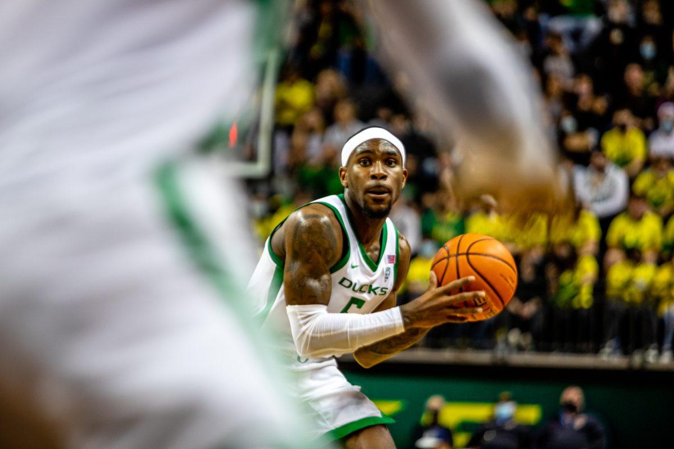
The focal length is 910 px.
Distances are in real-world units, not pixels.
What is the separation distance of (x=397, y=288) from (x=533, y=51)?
11.8m

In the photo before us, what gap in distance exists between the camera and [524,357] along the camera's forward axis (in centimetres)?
1210

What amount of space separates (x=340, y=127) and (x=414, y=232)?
2.29 metres

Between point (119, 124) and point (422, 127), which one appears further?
point (422, 127)

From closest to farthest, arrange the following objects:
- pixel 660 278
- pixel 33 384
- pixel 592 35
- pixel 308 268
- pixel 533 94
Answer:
pixel 33 384 → pixel 533 94 → pixel 308 268 → pixel 660 278 → pixel 592 35

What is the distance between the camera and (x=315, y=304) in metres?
4.63

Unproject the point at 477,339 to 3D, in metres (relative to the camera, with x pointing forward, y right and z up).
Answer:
(12.55, 1.94, -1.59)

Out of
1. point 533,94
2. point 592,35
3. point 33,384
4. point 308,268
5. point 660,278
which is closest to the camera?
point 33,384

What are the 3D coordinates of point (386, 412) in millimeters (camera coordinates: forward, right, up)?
(11984, 656, -2479)

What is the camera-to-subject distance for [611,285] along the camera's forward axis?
12539 millimetres

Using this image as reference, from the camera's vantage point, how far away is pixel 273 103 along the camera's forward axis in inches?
562

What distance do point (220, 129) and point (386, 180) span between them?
3640 millimetres

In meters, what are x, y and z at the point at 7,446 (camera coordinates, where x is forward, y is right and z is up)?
(1.08, -0.39, -0.26)

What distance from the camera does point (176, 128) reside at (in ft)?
3.91

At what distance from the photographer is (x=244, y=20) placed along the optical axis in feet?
3.97

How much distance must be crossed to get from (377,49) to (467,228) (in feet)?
35.7

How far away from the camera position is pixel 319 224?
4.76 m

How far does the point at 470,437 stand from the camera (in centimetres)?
1170

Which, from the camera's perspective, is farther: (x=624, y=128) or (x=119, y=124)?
(x=624, y=128)

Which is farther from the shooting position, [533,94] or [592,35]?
[592,35]

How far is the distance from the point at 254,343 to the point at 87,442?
23 centimetres

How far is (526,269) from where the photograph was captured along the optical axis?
12461mm

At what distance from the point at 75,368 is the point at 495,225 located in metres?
10.1
